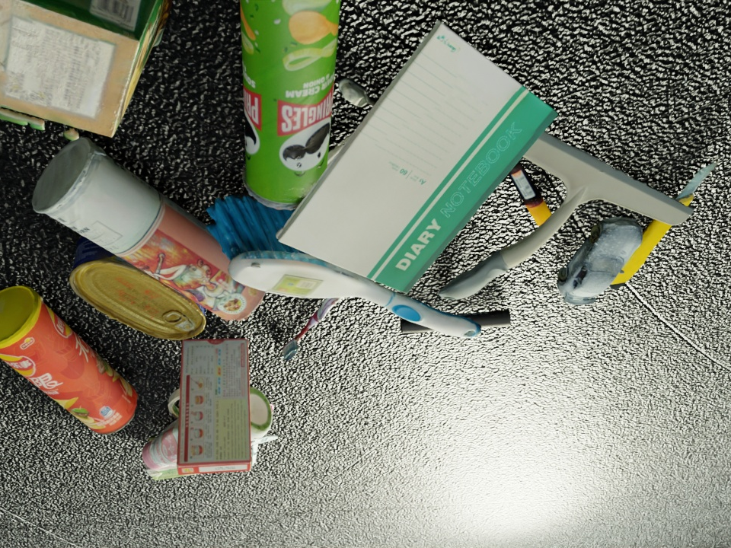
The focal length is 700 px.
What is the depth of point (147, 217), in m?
0.593
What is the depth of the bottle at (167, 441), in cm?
90.0
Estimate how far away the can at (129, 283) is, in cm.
69.1
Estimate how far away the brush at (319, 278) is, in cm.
67.9
